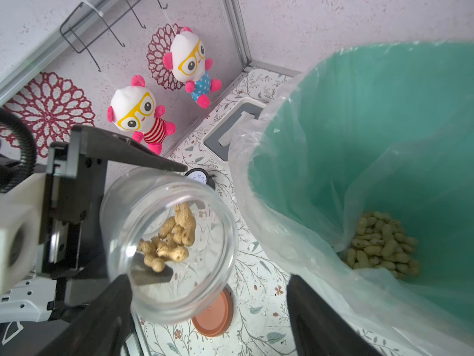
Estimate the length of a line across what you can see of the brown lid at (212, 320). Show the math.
Real size ≈ 7.7 cm
Opposite edges: (200, 332), (232, 302)
Apparent size = √((232 - 200)² + (332 - 302)²) = 44 px
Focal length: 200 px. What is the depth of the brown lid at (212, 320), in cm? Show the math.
Distance from the camera = focal length × real size / apparent size = 200 × 7.7 / 44 = 35.0 cm
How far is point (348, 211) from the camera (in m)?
0.323
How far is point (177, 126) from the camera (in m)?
0.708
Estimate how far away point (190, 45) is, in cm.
53.9
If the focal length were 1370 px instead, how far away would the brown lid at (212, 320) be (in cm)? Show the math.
Distance from the camera = focal length × real size / apparent size = 1370 × 7.7 / 44 = 239.8 cm
